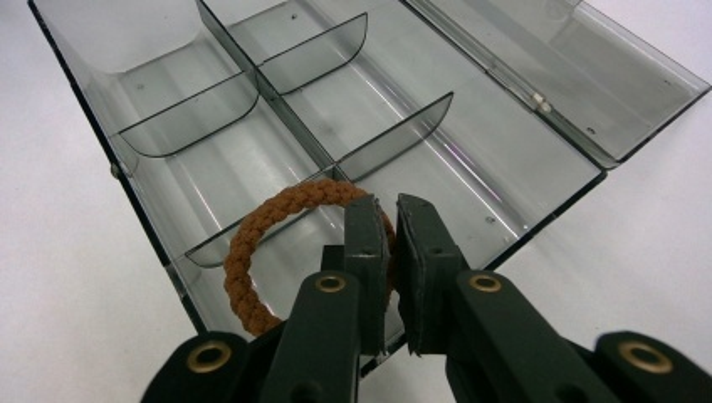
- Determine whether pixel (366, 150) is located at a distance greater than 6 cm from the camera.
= Yes.
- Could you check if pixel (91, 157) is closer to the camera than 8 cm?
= No.
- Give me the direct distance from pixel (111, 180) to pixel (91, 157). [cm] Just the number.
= 1.7
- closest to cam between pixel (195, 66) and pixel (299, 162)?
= pixel (299, 162)
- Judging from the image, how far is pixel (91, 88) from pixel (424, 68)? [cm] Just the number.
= 16.4
